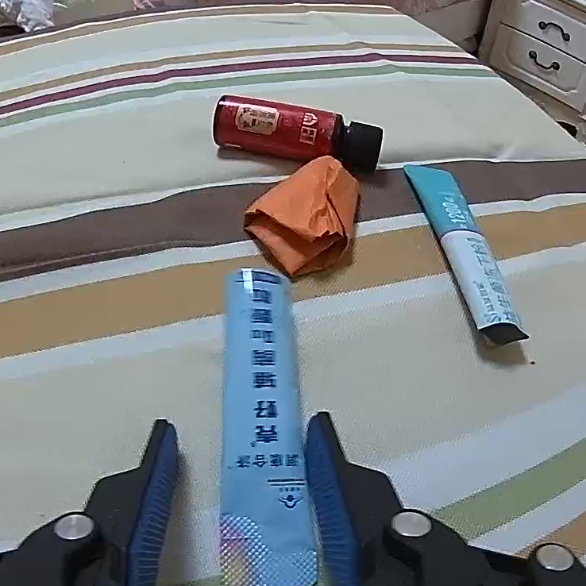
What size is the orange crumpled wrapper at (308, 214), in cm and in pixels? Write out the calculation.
Actual span ~ 3.7 cm
Edge pixels: (283, 180), (343, 262)
Span in the image = sqrt((343 - 283)**2 + (262 - 180)**2) = 102 px
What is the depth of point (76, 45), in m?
0.297
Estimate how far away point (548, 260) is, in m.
0.173
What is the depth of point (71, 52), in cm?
28.8
